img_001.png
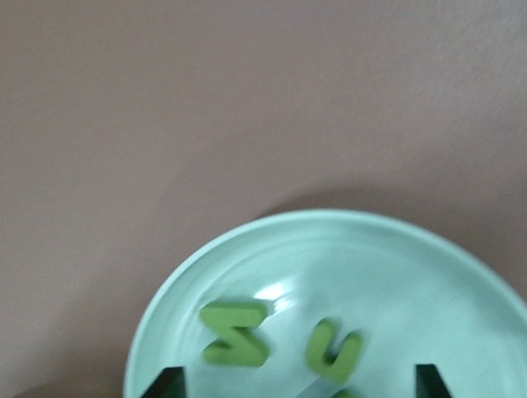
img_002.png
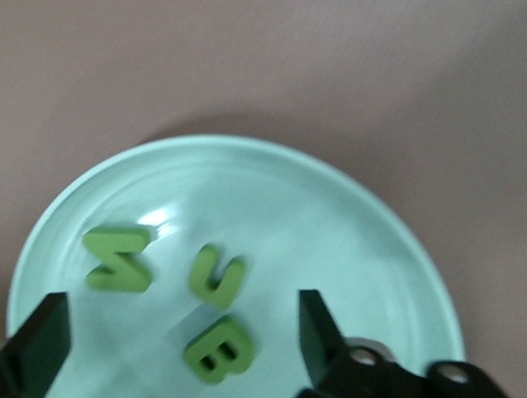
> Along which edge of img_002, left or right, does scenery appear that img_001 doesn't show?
Right
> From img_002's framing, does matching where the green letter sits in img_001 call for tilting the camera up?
Yes
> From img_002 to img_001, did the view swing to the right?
No
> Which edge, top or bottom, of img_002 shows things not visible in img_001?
Bottom
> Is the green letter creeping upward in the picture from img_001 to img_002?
Yes
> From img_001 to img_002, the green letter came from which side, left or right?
Right
